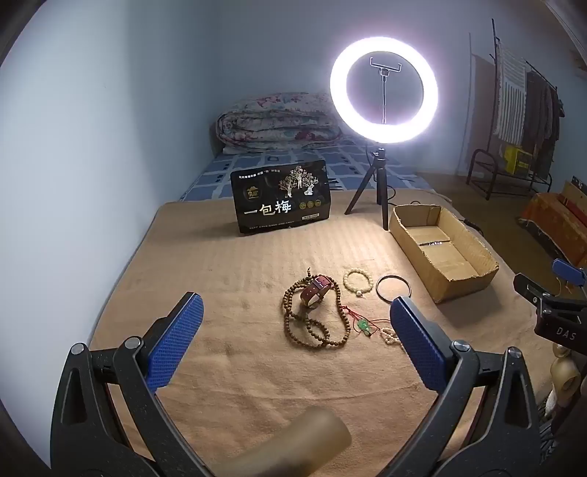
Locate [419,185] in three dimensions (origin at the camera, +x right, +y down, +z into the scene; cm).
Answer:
(50.8, -18.3, 80.1)

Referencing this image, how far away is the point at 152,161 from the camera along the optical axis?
1.922 feet

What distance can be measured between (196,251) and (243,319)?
8.98 inches

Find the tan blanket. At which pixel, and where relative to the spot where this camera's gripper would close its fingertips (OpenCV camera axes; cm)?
(239, 275), offset (-10.8, 5.3, 30.2)

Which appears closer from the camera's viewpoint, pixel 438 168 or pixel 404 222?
pixel 404 222

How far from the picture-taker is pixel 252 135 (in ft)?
3.770

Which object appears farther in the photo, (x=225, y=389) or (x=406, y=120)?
(x=406, y=120)

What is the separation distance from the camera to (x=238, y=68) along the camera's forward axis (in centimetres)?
128.7

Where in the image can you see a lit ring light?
(383, 89)

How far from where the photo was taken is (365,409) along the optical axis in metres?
0.216

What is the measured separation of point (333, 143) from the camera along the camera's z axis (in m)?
1.243

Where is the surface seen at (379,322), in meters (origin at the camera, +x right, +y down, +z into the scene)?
(0.139, 0.149, 0.330)

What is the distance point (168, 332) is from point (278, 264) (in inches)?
15.10

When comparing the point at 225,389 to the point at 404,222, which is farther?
the point at 404,222

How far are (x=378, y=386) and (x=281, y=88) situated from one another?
5.605ft

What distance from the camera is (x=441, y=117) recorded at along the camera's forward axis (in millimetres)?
1558

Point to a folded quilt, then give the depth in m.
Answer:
(273,122), 1.133 m

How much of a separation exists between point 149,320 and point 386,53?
0.723 meters

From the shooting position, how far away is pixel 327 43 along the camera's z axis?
1201 millimetres

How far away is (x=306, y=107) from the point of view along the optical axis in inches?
43.11

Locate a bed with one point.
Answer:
(364,165)
